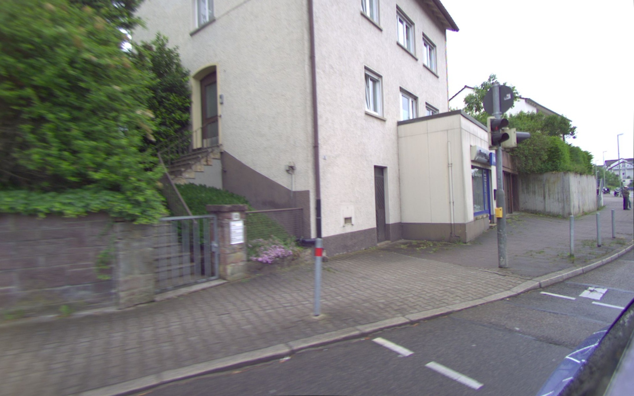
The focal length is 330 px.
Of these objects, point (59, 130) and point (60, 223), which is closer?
point (60, 223)

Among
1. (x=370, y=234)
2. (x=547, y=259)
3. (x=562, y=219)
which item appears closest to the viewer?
(x=547, y=259)

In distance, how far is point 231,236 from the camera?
5615 millimetres

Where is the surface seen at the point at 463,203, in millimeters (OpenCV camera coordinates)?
(4556, 282, 9929)

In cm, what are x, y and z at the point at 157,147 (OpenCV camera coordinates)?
(-457, -134, 962)

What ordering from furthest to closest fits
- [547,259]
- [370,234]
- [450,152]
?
[450,152] → [370,234] → [547,259]

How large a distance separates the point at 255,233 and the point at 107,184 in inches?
124

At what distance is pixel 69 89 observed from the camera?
4108 mm

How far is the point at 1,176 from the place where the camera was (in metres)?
4.71

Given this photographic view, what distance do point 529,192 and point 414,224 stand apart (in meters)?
14.3

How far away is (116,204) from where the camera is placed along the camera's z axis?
4.16m

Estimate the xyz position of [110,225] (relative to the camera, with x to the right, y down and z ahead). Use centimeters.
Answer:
(-257, 38, 416)

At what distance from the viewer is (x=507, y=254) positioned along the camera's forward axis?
25.8 ft

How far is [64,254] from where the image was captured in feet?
13.1

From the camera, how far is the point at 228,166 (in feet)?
30.0

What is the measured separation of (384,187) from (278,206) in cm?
404

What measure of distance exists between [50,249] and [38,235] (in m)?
0.20

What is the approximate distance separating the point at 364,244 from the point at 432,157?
3.72 meters

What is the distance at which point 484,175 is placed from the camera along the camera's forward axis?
1266 centimetres

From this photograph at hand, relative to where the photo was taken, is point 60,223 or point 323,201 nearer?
point 60,223

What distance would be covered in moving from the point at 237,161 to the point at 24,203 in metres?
5.37

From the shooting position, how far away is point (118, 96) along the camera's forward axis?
4.95m
